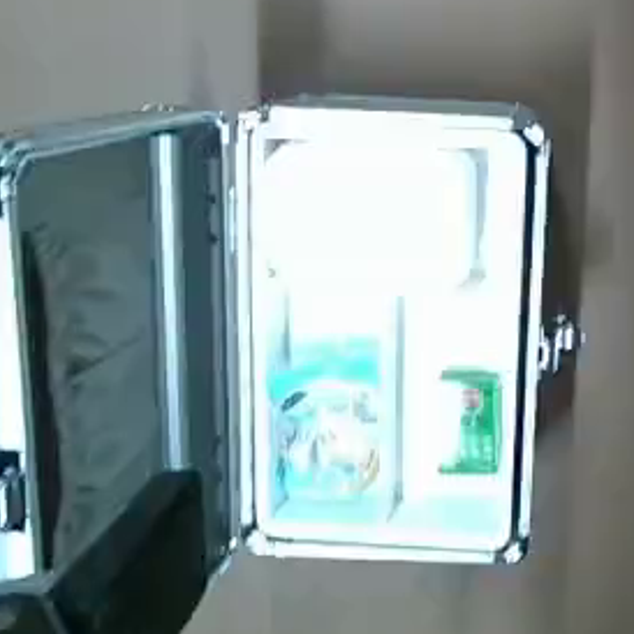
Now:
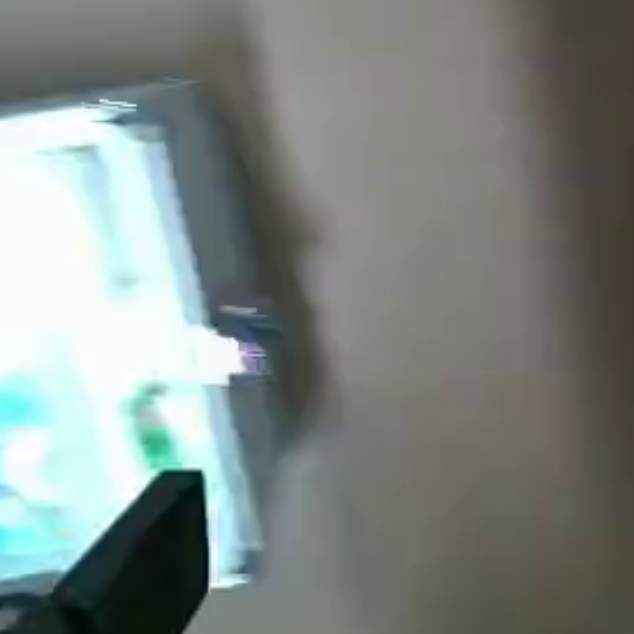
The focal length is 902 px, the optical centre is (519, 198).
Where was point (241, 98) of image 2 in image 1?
[565, 128]
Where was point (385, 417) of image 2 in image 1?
[617, 440]
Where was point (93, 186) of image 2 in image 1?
[476, 186]
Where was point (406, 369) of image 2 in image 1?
out of view
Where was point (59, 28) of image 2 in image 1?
[424, 38]
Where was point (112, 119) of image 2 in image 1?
[515, 130]
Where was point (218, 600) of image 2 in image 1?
[422, 579]
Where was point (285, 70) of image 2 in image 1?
[610, 111]
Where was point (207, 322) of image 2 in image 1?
[545, 323]
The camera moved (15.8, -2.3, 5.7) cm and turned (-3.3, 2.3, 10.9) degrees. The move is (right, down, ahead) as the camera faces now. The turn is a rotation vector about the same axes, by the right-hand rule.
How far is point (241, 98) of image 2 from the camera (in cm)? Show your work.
Match in image 1: (565, 128)
Lens distortion: small
Without the rotation = (565, 128) rotated by (3.3, -2.3, -10.9) degrees = (510, 72)
Disparity in x = 510 - 241 = 269 px
Pixels from centre = 510 - 519 = -9 px
Depth = (focal length · move right - pixels from centre · move ahead) / disparity = (902 · 15.8 - (-9) · 5.7) / 269 = (14251.6 - (-51.3)) / 269 = 14302.9 / 269 = 53.2 cm
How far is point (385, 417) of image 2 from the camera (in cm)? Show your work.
Match in image 1: (617, 440)
Lens distortion: small
Without the rotation = (617, 440) rotated by (3.3, -2.3, -10.9) degrees = (618, 365)
Disparity in x = 618 - 385 = 233 px
Pixels from centre = 618 - 519 = 99 px
Depth = (focal length · move right - pixels from centre · move ahead) / disparity = (902 · 15.8 - 99 · 5.7) / 233 = (14251.6 - 564.3) / 233 = 13687.3 / 233 = 58.7 cm
